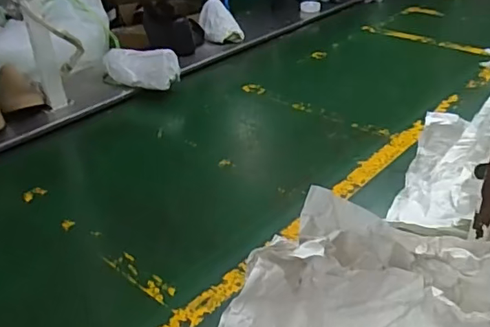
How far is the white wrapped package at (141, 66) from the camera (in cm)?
122.0
